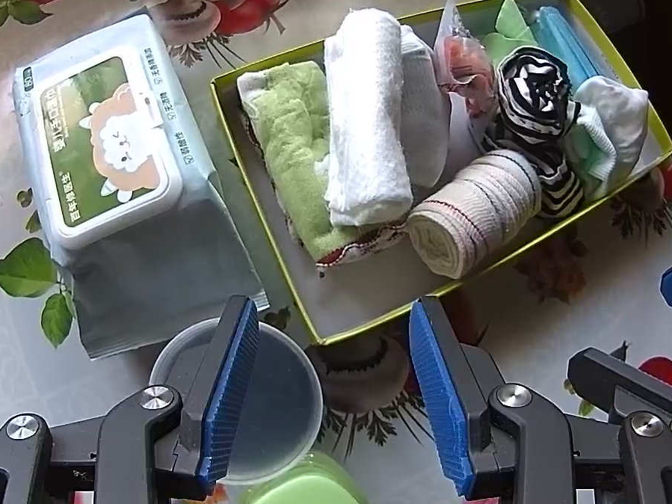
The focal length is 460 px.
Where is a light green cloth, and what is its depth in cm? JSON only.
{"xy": [285, 100], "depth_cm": 23.1}
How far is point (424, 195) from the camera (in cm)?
24.1
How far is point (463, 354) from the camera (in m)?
0.093
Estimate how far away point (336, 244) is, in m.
0.217
